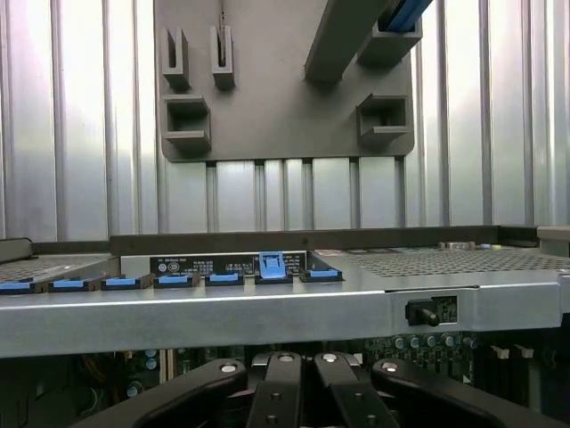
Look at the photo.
(1) Verify: the spot at pixel 305,243 has smaller depth from the camera than the spot at pixel 264,396.
Solution: nope
(2) depth from camera for the spot at pixel 31,166
Answer in cm.
Solution: roughly 27.7 centimeters
(3) How far into the scene is the spot at pixel 468,246, counting from the camera? Answer in cm.
Solution: roughly 26.8 centimeters
(4) Let me know how far beyond the spot at pixel 370,45 the spot at pixel 435,69 sits along the viewing direction. Answer in cm.
Solution: roughly 4.0 centimeters
(5) Camera-to-spot at pixel 125,129 range? Answer in cm.
Solution: roughly 28.2 centimeters
